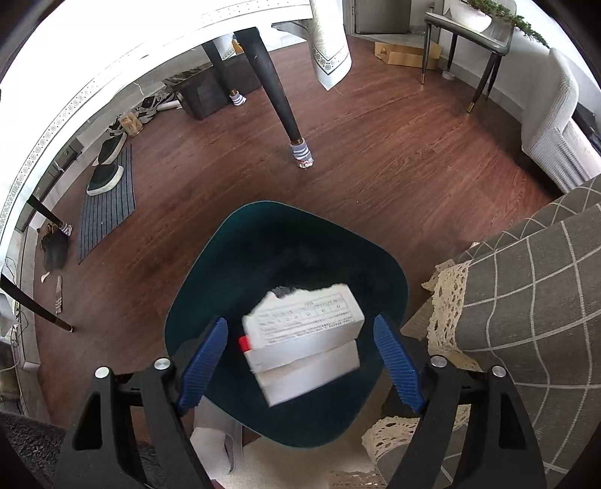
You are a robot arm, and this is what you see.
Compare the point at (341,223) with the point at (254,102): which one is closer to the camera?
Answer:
Closer: the point at (341,223)
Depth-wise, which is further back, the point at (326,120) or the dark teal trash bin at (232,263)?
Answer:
My answer is the point at (326,120).
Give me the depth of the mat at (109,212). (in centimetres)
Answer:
Roughly 69.5 cm.
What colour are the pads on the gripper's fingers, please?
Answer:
The pads on the gripper's fingers are blue.
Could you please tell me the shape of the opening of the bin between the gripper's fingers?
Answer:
A square with rounded corners
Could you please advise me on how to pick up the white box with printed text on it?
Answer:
Please grip it gently by its opposite sides so that the box isn't crushed.
